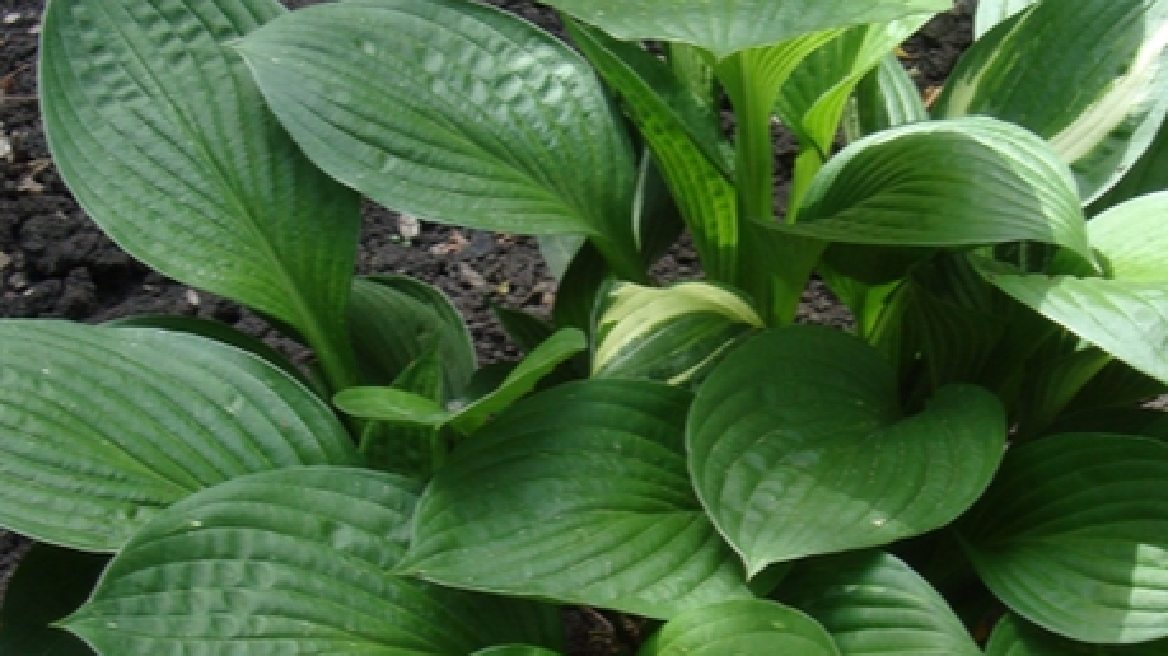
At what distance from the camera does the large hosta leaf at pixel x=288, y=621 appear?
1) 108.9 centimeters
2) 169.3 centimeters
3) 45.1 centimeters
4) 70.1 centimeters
1

